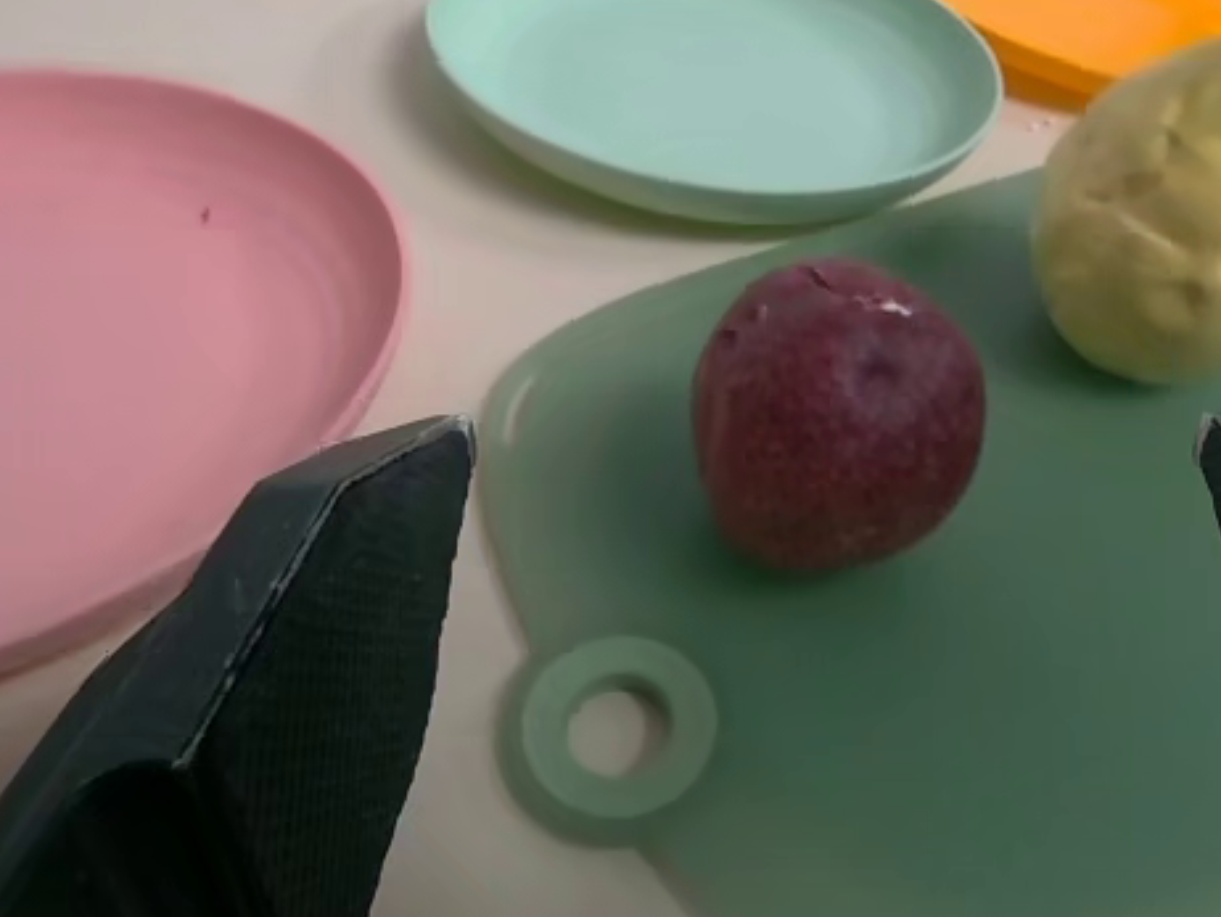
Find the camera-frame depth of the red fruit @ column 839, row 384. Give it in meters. Around 0.179m.
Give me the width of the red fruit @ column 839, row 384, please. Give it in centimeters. Around 5.4cm.
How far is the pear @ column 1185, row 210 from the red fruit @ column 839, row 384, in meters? Around 0.103m.
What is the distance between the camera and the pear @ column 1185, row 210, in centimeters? Around 23.0cm.
